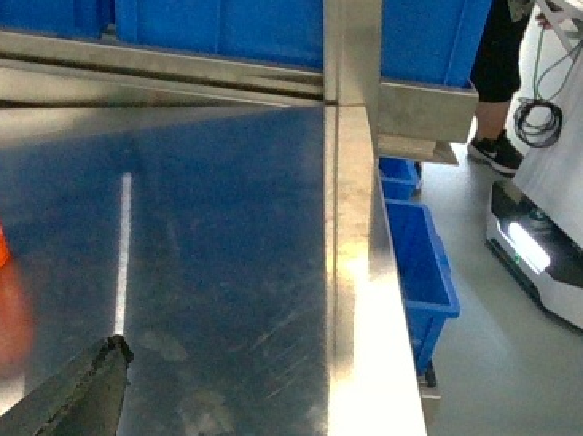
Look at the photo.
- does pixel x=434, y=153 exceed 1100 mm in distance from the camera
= nope
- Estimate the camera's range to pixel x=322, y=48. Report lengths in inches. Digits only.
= 28.4
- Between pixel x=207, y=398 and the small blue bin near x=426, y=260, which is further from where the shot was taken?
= small blue bin near x=426, y=260
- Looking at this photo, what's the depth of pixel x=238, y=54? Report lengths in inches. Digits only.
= 32.0
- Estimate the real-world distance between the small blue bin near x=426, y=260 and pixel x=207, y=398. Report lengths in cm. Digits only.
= 90.5
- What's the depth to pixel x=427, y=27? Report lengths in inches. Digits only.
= 30.8
